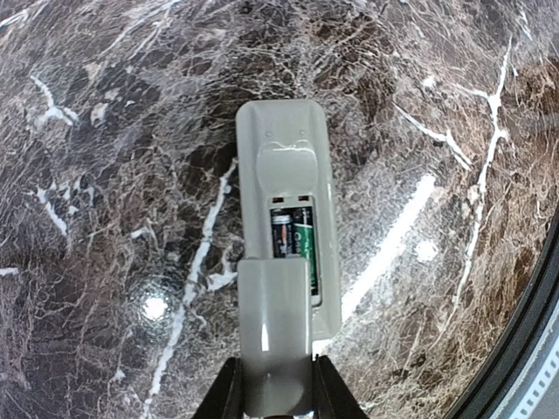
Give me the depth of the spot at pixel (204,407). 6.3 centimeters.
Which sits closer to the camera, the spot at pixel (484,139) or the spot at pixel (76,332), in this frame? The spot at pixel (76,332).
I want to know how far the spot at pixel (409,368) is from the camera. 16.8 centimeters.
Compare the depth of the spot at pixel (472,37) and the spot at pixel (12,168). Which is farther? The spot at pixel (472,37).
Tell me the distance between the spot at pixel (472,37) and the spot at pixel (76,332). 37.7 centimeters.
